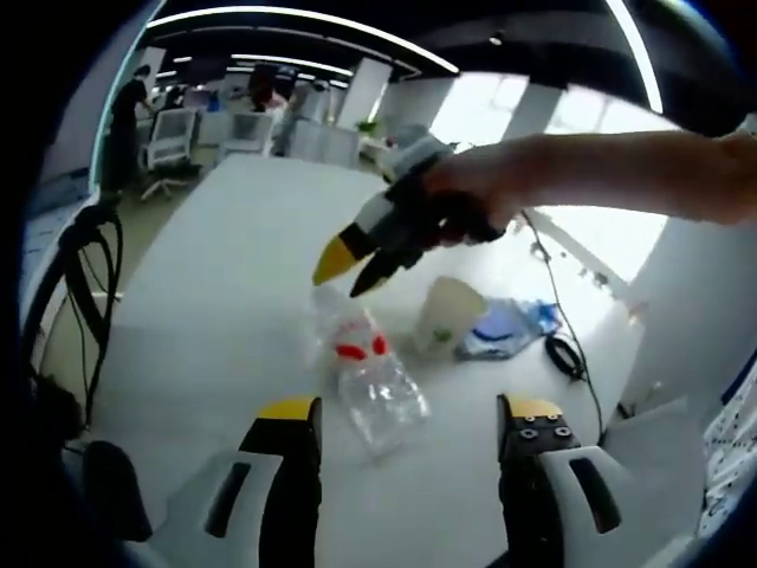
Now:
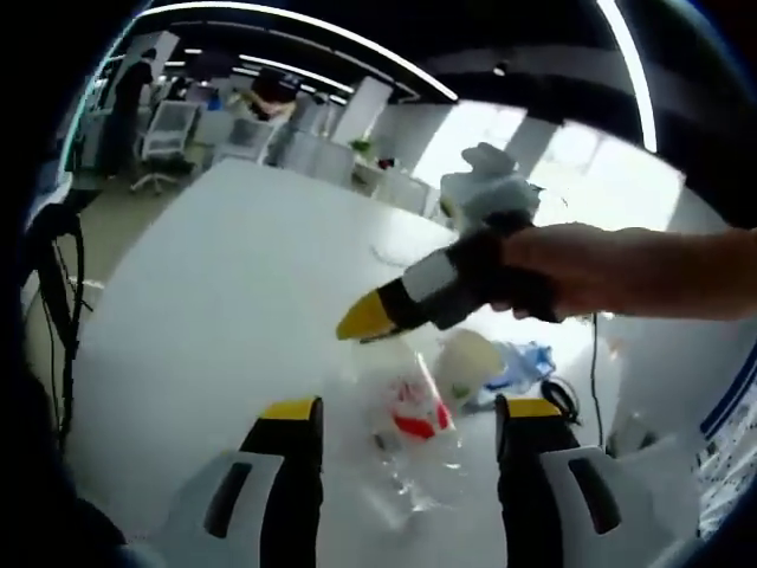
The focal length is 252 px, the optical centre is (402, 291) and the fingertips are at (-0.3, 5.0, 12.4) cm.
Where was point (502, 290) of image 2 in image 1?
[437, 217]
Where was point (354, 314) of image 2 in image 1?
[324, 260]
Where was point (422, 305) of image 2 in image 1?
[374, 238]
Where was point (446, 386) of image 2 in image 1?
[428, 332]
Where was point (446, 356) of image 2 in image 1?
[429, 305]
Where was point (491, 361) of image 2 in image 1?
[475, 304]
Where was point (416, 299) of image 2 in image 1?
[368, 234]
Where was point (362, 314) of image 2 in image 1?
[331, 259]
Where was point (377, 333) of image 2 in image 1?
[346, 272]
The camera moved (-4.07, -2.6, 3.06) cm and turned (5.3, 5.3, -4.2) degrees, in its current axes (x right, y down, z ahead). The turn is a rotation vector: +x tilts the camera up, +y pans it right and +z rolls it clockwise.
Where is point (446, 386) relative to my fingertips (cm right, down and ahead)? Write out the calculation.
In image 1: (428, 332)
Lens distortion: small
Without the rotation = (428, 332) rotated by (-5.3, -5.3, 4.2) degrees = (401, 357)
Disparity in x = 401 − 446 = -45 px
Pixels from centre = 401 − 402 = -1 px
Depth = (focal length × move right − pixels from centre × move ahead) ÷ disparity = (252 × (-4.07) − (-1) × 3.06) ÷ (-45) = (-1025.64 − (-3.06)) ÷ (-45) = -1022.58 ÷ (-45) = 22.7 cm
Right of the camera ≈ 4.3 cm
Down from the camera ≈ 9.1 cm
Offset = (right, down, depth) − fingertips = (4.3, 9.1, 22.7) − (-0.3, 5.0, 12.4) = (4.6, 4.1, 10.3) cm
Would the fingertips close on that exact spot? no
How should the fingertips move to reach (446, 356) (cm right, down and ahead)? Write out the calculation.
In image 1: (429, 305)
Lens distortion: small
Without the rotation = (429, 305) rotated by (-5.3, -5.3, 4.2) degrees = (404, 330)
Disparity in x = 404 − 446 = -42 px
Pixels from centre = 404 − 402 = 2 px
Depth = (focal length × move right − pixels from centre × move ahead) ÷ disparity = (252 × (-4.07) − 2 × 3.06) ÷ (-42) = (-1025.64 − 6.12) ÷ (-42) = -1031.76 ÷ (-42) = 24.6 cm
Right of the camera ≈ 4.5 cm
Down from the camera ≈ 6.5 cm
Offset = (right, down, depth) − fingertips = (4.5, 6.5, 24.6) − (-0.3, 5.0, 12.4) = (4.8, 1.5, 12.2) cm
Would the fingertips close on that exact spot? no
